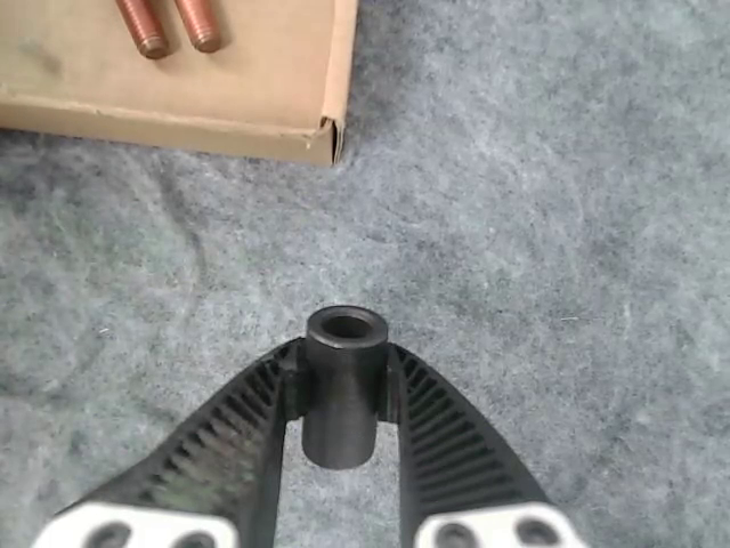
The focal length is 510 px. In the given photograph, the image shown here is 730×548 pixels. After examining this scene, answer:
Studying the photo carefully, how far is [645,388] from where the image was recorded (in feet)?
0.554

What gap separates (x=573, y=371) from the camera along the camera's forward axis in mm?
169

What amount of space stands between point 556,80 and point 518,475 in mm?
141

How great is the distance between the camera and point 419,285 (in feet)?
0.554

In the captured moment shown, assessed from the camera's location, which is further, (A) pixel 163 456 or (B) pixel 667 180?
(B) pixel 667 180

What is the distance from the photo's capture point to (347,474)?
0.163 metres

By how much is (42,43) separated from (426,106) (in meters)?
0.130

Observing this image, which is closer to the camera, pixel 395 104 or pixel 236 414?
pixel 236 414

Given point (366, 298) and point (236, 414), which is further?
point (366, 298)

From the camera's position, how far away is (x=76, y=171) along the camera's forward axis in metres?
0.168

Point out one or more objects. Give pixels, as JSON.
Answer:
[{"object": "sleeve", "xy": [346, 331]}]

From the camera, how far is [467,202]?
0.172m

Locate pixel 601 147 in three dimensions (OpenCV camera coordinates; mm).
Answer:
(76, -43, 176)

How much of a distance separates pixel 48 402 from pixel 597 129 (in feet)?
0.653

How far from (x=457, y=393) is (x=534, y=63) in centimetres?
12.6

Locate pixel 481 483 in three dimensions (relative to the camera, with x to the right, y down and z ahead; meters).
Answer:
(0.018, 0.035, 0.086)

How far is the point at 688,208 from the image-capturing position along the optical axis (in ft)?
0.573

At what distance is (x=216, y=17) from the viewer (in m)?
0.170
